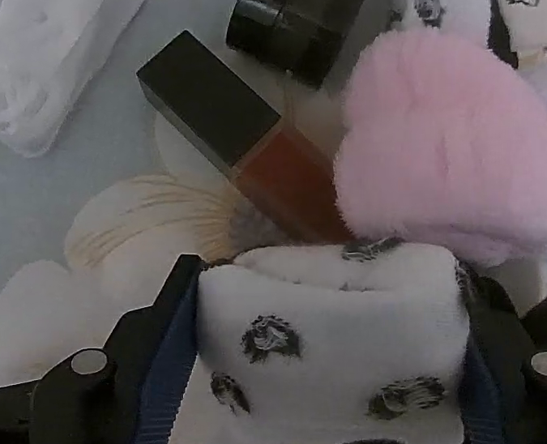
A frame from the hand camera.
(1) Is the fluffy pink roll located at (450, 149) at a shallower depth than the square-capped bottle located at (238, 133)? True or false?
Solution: true
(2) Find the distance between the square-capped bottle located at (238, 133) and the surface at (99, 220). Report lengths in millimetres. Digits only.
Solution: 56
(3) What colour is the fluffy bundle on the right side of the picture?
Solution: The fluffy bundle is pink.
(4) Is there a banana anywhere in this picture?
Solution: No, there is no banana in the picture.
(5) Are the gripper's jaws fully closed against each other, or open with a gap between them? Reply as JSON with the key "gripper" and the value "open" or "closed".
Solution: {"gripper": "open"}
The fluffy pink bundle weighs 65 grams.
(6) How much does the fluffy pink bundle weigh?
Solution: The fluffy pink bundle weighs 65 grams.
